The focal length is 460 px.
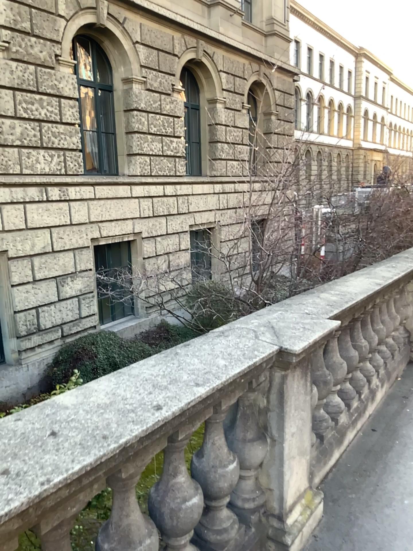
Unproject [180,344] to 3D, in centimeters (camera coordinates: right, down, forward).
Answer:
(-10, 29, 178)

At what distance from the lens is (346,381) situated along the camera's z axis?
310 centimetres

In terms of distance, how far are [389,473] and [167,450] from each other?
183 centimetres

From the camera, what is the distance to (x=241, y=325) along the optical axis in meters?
2.06

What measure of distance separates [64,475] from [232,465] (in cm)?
112

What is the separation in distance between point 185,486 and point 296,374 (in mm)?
726

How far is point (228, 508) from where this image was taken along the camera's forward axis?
202 centimetres

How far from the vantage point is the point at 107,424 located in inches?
45.1

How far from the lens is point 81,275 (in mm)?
4238

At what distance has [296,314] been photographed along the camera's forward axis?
7.38ft

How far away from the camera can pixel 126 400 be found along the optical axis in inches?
50.1

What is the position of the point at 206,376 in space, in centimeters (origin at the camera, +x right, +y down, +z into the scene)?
(0, 35, 148)

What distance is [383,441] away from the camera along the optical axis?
309 centimetres

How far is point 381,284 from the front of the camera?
297cm

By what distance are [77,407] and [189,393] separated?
319 mm

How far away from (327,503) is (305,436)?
576 millimetres

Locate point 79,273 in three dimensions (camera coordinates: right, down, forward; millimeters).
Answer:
(-1170, 36, 4227)

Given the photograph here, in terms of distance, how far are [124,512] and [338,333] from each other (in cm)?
189
